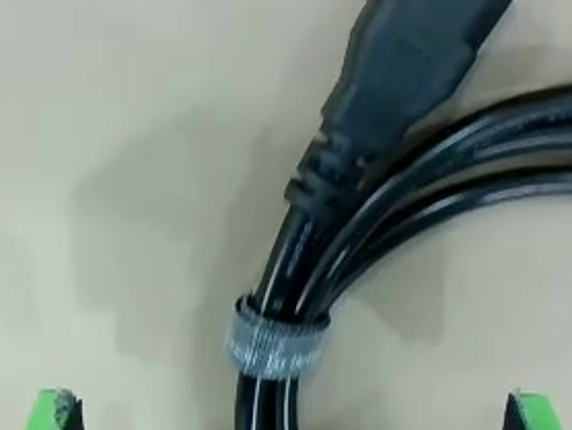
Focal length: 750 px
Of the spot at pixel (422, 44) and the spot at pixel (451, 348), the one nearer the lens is the spot at pixel (422, 44).
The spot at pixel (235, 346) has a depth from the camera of 154 mm.
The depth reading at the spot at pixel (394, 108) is 137 mm.
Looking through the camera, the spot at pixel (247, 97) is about 151 mm away.
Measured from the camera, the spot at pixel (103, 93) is 151 mm away.
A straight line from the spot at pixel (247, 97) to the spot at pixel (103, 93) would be 30 mm long.
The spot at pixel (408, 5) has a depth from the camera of 132 mm.
